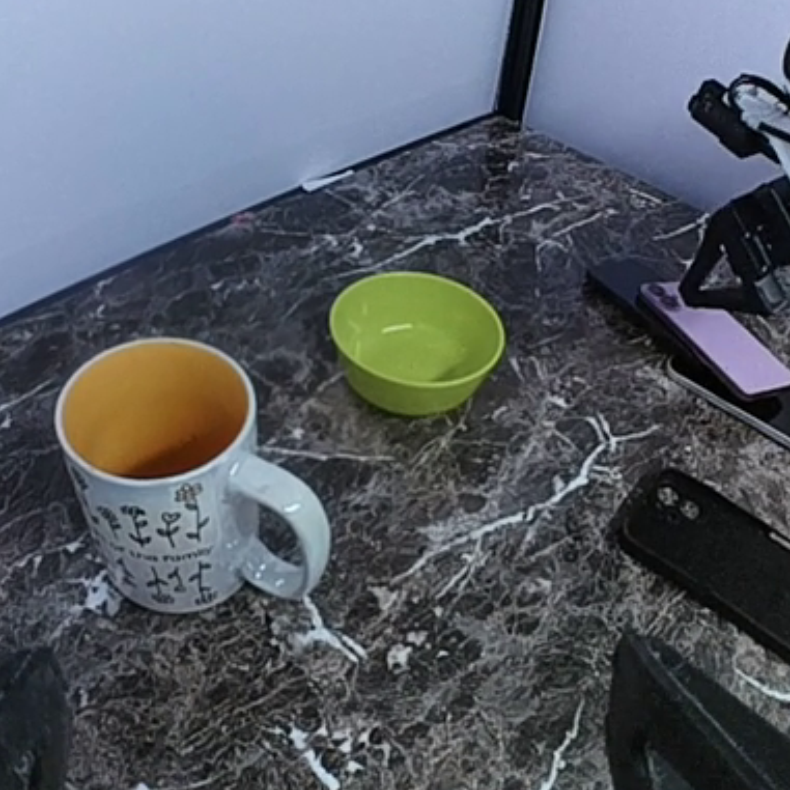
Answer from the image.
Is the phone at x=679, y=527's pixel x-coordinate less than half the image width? no
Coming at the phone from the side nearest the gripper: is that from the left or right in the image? left
